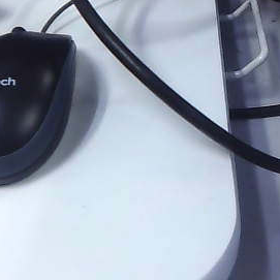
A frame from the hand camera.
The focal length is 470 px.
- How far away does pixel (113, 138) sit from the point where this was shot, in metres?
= 0.224
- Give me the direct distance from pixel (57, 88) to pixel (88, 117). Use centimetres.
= 3.0
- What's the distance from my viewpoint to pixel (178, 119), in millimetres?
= 231
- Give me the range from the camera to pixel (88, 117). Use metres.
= 0.237
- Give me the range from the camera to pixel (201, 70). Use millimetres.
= 265
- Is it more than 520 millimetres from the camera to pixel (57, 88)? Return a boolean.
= False
